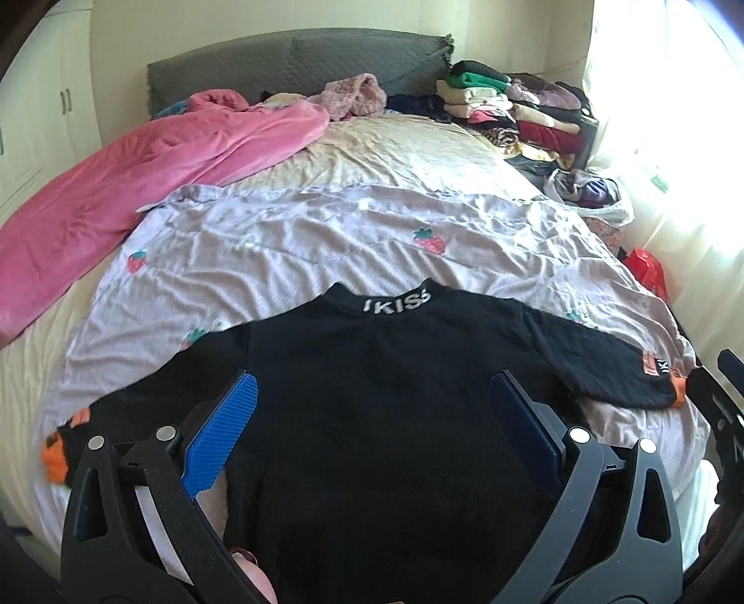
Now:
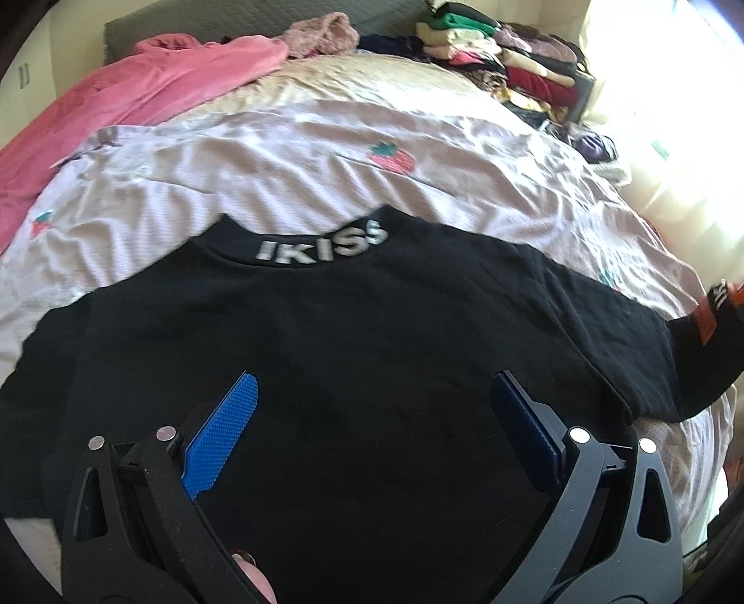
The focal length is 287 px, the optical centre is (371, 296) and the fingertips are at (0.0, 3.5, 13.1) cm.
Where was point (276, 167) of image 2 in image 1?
[358, 248]
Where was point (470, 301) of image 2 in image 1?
[476, 333]
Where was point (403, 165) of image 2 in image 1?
[437, 247]
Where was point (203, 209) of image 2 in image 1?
[314, 274]
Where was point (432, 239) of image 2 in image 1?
[456, 299]
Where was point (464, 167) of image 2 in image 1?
[477, 246]
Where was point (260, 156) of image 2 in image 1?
[346, 239]
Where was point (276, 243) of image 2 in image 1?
[372, 301]
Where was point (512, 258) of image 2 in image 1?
[502, 308]
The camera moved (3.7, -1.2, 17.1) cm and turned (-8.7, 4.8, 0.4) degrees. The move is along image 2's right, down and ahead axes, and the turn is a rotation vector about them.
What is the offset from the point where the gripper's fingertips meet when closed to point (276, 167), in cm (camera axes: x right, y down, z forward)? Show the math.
In image 1: (358, 248)
Lens distortion: too large to triangulate
Depth ≈ 25.7 cm
Right of the camera ≈ -9.5 cm
Down from the camera ≈ -13.0 cm
From the fingertips = (right, down, depth) - fingertips = (-9.5, -13.0, 25.7) - (0.0, 3.5, 13.1) = (-9.5, -16.5, 12.6) cm
Between the fingers? no
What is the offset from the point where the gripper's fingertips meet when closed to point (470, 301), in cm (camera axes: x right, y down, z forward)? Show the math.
In image 1: (476, 333)
Lens distortion: too large to triangulate
Depth ≈ 18.2 cm
Right of the camera ≈ 6.5 cm
Down from the camera ≈ 0.3 cm
From the fingertips = (right, down, depth) - fingertips = (6.5, 0.3, 18.2) - (0.0, 3.5, 13.1) = (6.5, -3.2, 5.1) cm
Between the fingers? no
